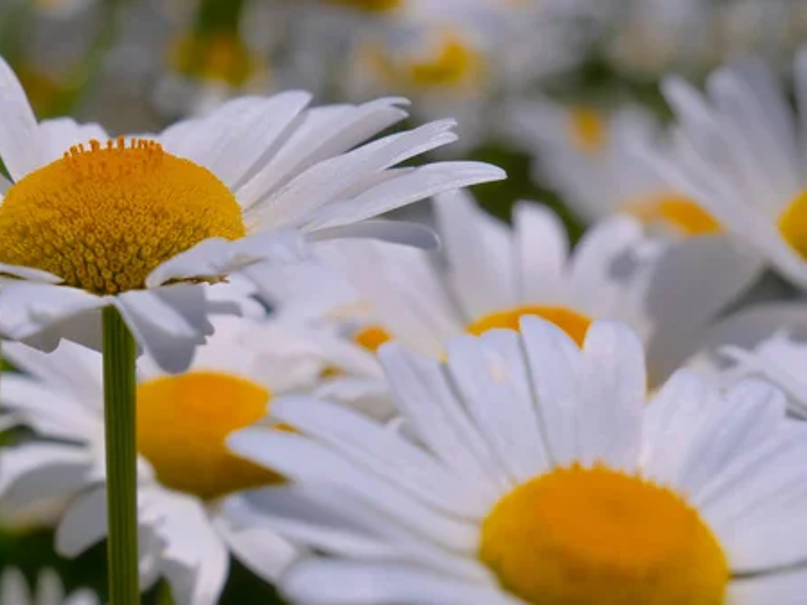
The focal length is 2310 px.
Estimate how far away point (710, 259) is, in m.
0.23
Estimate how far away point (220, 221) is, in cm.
17.0
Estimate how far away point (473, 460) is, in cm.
15.9
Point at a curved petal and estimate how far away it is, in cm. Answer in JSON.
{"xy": [2, 108], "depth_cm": 18.9}
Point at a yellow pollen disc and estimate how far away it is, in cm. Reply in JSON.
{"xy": [112, 214], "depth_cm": 16.7}
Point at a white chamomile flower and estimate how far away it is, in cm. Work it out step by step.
Location: (547, 280)
Edge pixels: (320, 252), (784, 320)
Apparent size = √((784 - 320)² + (320 - 252)²) = 469 px
True size ≈ 4.6 cm
Distance from the camera = focal length · true size / apparent size = 2310 · 4.6 / 469 = 22.7 cm
